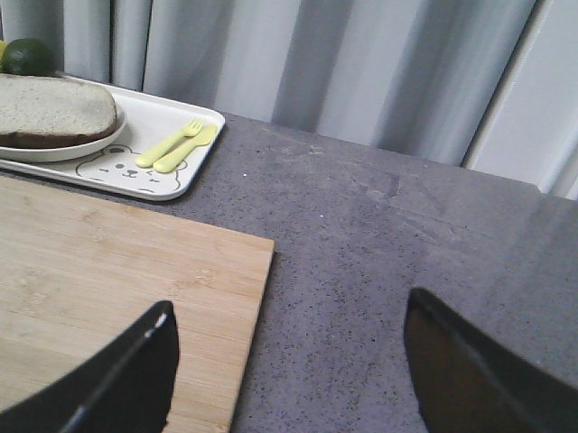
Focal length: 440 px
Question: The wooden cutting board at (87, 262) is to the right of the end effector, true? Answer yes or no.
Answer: No

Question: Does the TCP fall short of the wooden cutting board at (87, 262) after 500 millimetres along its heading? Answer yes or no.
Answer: No

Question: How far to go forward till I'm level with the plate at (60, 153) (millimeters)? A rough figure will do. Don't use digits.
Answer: Three hundred seventy-two millimetres

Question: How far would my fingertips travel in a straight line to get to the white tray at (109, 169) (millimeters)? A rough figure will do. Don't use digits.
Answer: Four hundred forty-eight millimetres

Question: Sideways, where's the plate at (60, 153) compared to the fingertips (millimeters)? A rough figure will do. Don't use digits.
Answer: Two hundred forty-eight millimetres left

